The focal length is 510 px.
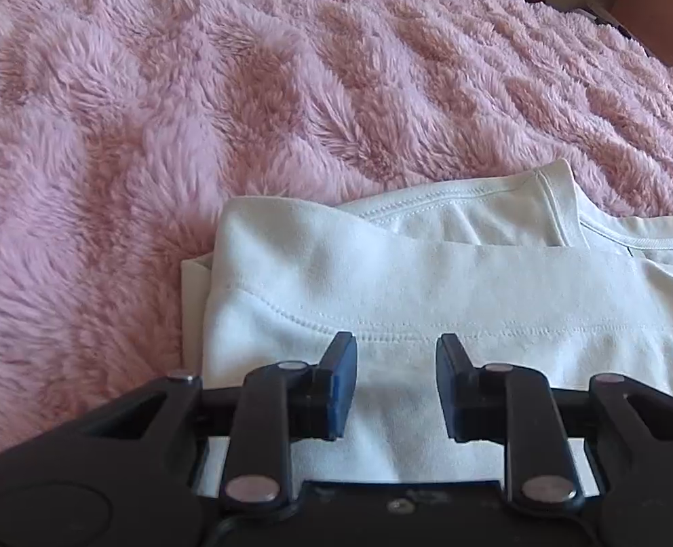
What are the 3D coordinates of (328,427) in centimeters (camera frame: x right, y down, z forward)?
(-0.2, 3.2, 10.2)

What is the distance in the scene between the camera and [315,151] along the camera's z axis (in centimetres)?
25.2

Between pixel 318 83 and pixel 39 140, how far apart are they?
153 mm

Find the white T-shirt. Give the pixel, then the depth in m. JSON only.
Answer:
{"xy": [496, 295], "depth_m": 0.216}

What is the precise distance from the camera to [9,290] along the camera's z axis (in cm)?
15.4

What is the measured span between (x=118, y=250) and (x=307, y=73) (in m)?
0.150

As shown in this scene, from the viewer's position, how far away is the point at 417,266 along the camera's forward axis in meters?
0.212

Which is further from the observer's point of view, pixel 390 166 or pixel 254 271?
pixel 390 166

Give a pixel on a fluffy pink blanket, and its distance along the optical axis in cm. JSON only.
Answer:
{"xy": [115, 85], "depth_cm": 22.7}

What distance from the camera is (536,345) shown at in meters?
0.195

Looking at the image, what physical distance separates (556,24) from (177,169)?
641 millimetres

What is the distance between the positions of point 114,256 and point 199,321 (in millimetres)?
42

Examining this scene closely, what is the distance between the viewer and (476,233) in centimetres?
24.3

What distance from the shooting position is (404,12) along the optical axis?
417 mm

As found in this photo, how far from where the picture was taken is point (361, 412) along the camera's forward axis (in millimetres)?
162

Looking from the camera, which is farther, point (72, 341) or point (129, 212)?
point (129, 212)

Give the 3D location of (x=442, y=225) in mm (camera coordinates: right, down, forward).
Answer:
(51, -23, 240)

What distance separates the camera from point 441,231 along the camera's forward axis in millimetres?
238

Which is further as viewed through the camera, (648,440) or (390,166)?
(390,166)
